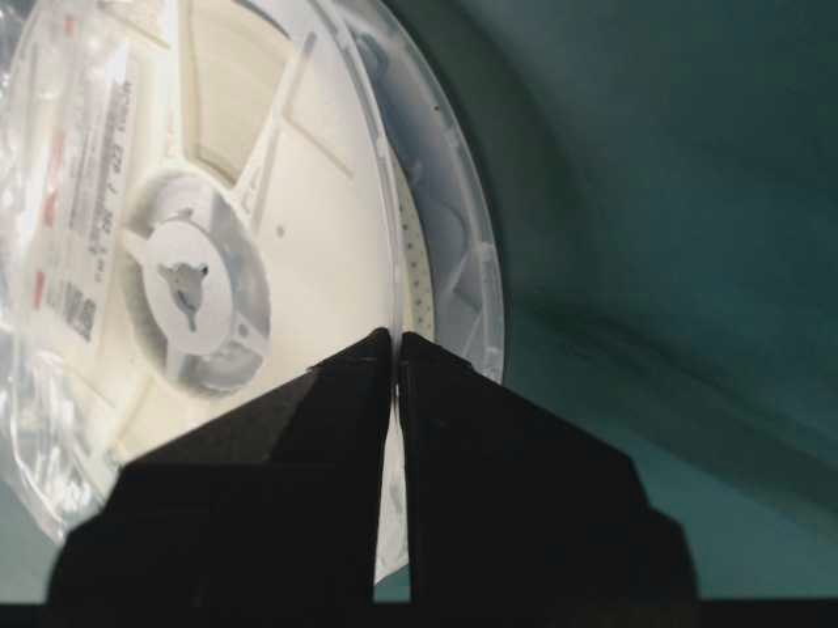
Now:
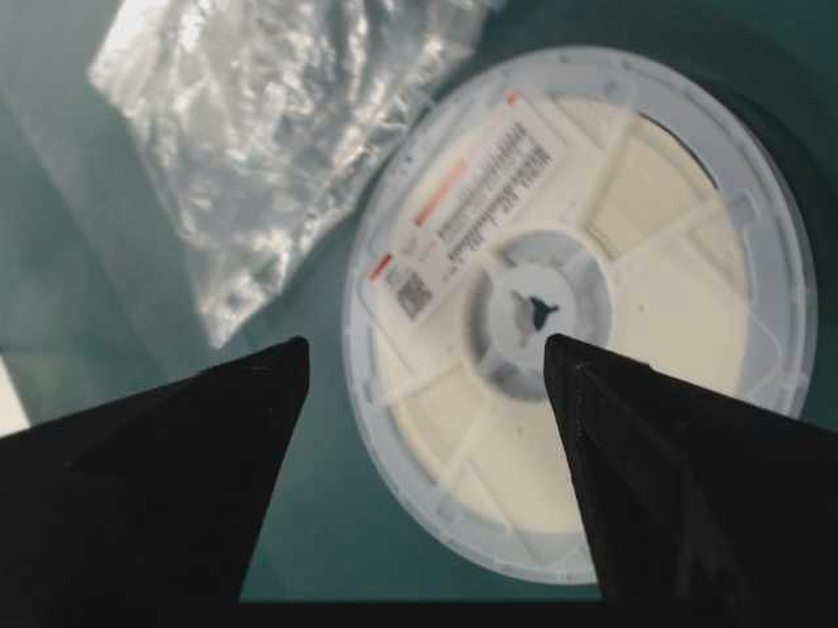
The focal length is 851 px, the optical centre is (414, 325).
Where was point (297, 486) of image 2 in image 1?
out of view
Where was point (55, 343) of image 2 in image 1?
out of view
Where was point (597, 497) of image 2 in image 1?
on the gripper
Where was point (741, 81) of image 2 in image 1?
out of view
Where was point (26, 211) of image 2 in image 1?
out of view
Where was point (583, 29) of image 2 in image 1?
out of view
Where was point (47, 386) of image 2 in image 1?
out of view
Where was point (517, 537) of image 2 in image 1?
out of view
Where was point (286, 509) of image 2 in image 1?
out of view
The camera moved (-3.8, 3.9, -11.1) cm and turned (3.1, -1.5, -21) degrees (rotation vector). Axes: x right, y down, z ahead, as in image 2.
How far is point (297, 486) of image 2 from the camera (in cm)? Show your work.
In image 1: out of view, so can't triangulate
Depth ~ 36.5 cm
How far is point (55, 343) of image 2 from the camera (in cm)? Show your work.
In image 1: out of view, so can't triangulate
Depth ~ 50.7 cm
